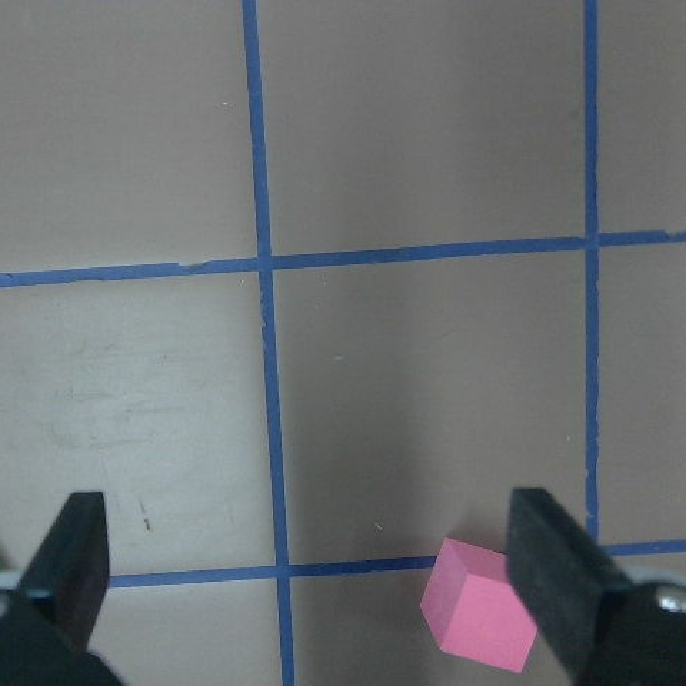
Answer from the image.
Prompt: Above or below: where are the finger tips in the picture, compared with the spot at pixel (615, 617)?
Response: Above.

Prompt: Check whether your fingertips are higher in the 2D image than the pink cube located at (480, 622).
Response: Yep.

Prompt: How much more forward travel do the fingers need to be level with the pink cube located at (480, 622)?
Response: Approximately 26.1 cm.

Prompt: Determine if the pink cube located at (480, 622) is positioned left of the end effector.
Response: nope

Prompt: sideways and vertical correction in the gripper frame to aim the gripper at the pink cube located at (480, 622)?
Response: 13.4 cm to the right; 21.0 cm down.

